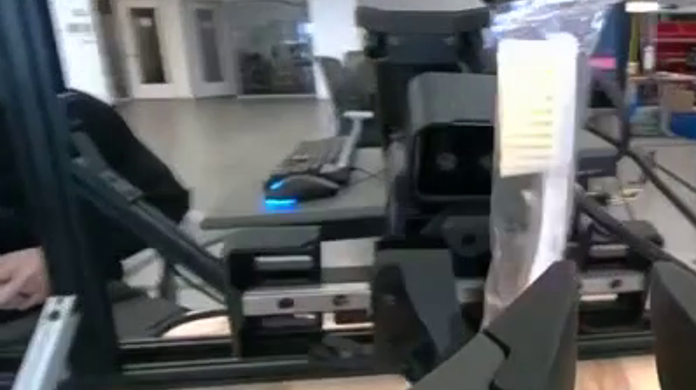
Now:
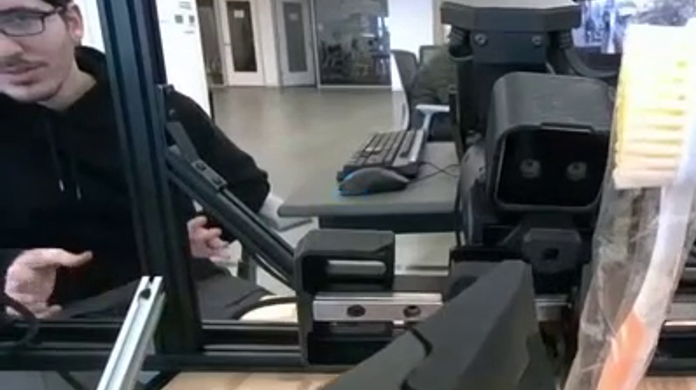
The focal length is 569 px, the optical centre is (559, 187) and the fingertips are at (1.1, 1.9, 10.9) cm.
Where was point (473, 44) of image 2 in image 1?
[388, 46]
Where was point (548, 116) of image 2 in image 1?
[461, 113]
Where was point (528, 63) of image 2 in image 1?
[443, 63]
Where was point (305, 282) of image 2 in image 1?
[233, 278]
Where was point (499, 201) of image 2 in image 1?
[418, 194]
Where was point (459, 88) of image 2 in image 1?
[378, 88]
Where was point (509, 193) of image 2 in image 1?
[428, 185]
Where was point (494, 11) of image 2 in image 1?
[406, 14]
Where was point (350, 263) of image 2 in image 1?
[277, 259]
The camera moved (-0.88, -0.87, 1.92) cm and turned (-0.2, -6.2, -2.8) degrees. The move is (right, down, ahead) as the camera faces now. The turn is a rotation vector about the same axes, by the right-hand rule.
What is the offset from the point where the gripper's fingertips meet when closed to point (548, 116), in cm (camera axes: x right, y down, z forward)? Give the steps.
Match in image 1: (461, 113)
Lens distortion: small
Without the rotation = (461, 113) rotated by (0.2, 6.2, 2.8) degrees = (527, 109)
Shift in x = 527 - 548 = -21 px
Pixels from centre = 527 - 559 = -32 px
Depth = (focal length · move right - pixels from centre · move ahead) / shift = (569 · (-0.88) - (-32) · 1.92) / (-21) = (-500.72 - (-61.44)) / (-21) = -439.28 / (-21) = 20.9 cm
Right of the camera = (x - centre x) · depth / focal length = (548 - 559) · 20.9 / 569 = -0.4 cm
Down from the camera = (y - centre y) · depth / focal length = (116 - 187) · 20.9 / 569 = -2.6 cm
Offset = (right, down, depth) - fingertips = (-0.4, -2.6, 20.9) - (1.1, 1.9, 10.9) = (-1.5, -4.5, 10.0) cm
Between the fingers? no
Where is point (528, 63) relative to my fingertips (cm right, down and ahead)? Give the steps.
Match in image 1: (443, 63)
Lens distortion: small
Without the rotation = (443, 63) rotated by (0.2, 6.2, 2.8) degrees = (512, 59)
Shift in x = 512 - 528 = -16 px
Pixels from centre = 512 - 559 = -47 px
Depth = (focal length · move right - pixels from centre · move ahead) / shift = (569 · (-0.88) - (-47) · 1.92) / (-16) = (-500.72 - (-90.24)) / (-16) = -410.48 / (-16) = 25.7 cm
Right of the camera = (x - centre x) · depth / focal length = (528 - 559) · 25.7 / 569 = -1.4 cm
Down from the camera = (y - centre y) · depth / focal length = (63 - 187) · 25.7 / 569 = -5.6 cm
Offset = (right, down, depth) - fingertips = (-1.4, -5.6, 25.7) - (1.1, 1.9, 10.9) = (-2.5, -7.5, 14.8) cm
Between the fingers? no
